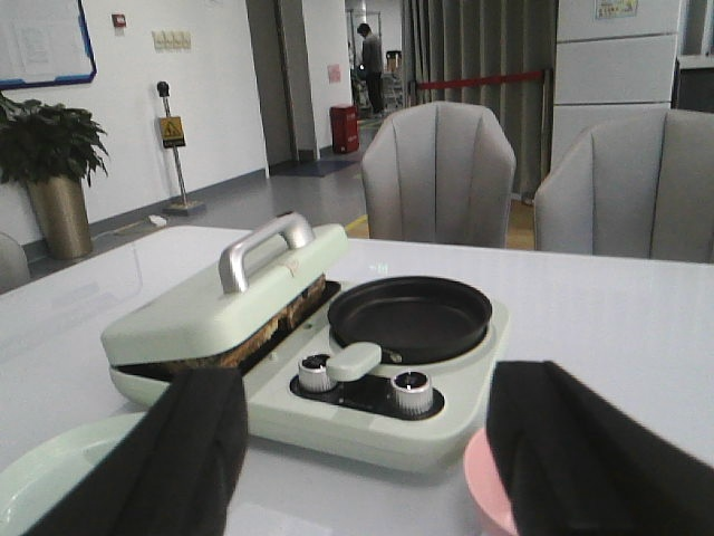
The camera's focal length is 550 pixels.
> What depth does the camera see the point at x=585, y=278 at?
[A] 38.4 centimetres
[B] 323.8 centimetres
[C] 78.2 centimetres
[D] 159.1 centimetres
[C] 78.2 centimetres
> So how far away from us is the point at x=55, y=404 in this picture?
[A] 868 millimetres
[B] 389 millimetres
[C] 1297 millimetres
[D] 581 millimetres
[D] 581 millimetres
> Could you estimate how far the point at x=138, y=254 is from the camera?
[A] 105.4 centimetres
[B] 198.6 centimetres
[A] 105.4 centimetres
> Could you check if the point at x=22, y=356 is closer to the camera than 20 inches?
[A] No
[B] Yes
[A] No
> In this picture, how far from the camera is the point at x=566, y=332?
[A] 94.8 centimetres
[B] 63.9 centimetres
[B] 63.9 centimetres
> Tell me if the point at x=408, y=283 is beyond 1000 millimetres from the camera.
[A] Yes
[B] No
[B] No
